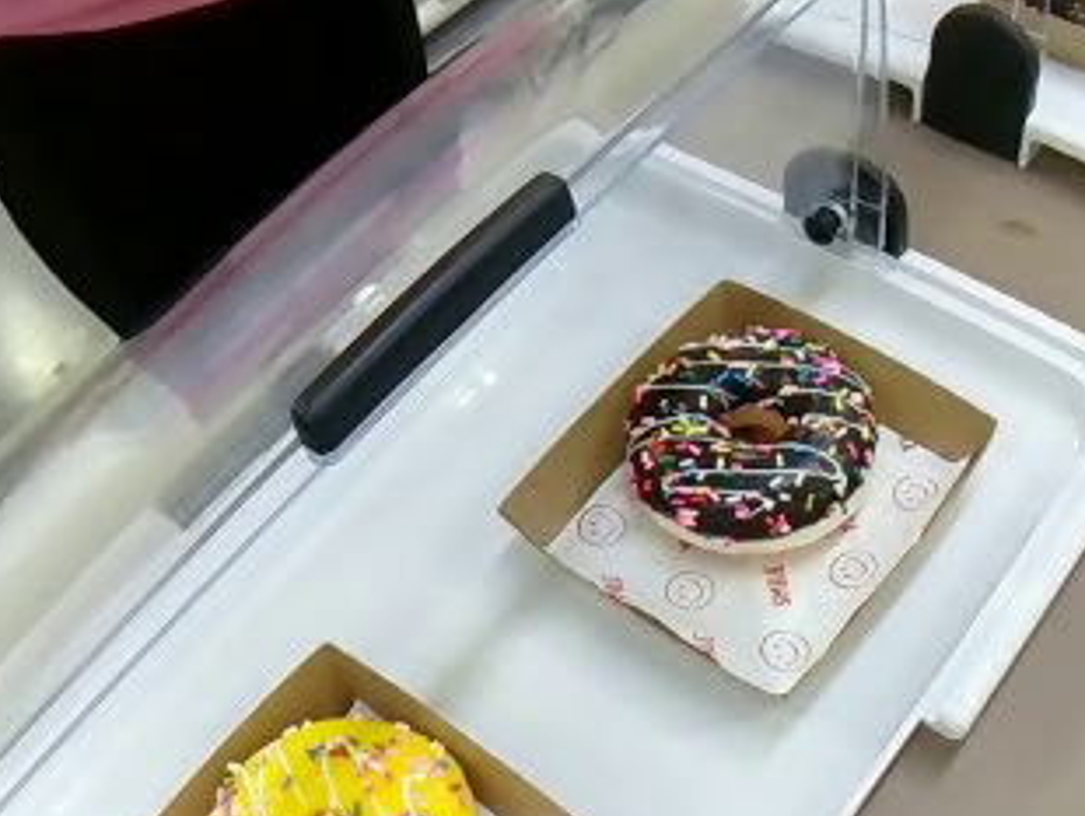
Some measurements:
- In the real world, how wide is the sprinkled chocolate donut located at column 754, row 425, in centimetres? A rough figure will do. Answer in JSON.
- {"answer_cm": 9}
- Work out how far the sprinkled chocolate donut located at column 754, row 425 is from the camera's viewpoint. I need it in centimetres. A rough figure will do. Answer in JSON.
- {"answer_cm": 46}
